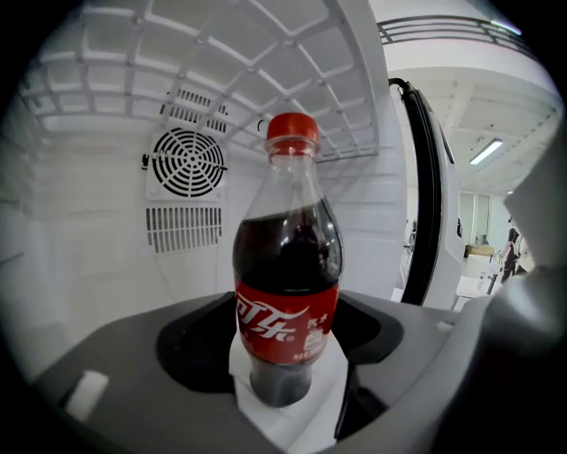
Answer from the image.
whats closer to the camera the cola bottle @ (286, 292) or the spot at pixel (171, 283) The cola bottle @ (286, 292) is closest.
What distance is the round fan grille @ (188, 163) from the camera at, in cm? It's about 11.4 centimetres away.
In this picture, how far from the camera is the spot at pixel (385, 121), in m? Maybe 0.137 metres.
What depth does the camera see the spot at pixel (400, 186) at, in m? The spot at pixel (400, 186) sits about 0.143 metres away.
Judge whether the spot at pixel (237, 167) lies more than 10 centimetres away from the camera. yes
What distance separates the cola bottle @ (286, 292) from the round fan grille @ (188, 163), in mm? Straight line: 150 millimetres.
